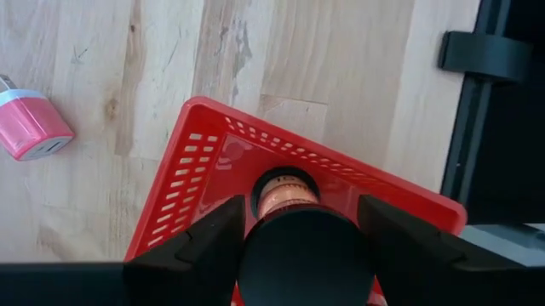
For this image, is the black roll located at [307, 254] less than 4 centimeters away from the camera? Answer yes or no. No.
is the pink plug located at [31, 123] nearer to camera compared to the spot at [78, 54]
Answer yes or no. Yes.
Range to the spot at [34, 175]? About 18.6 centimeters from the camera.
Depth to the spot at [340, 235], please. The camera is 8.0 centimeters from the spot at [340, 235].
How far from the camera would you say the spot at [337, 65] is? Approximately 18.1 centimeters.
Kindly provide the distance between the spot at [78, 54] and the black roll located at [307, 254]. Close to 19.5 centimeters.
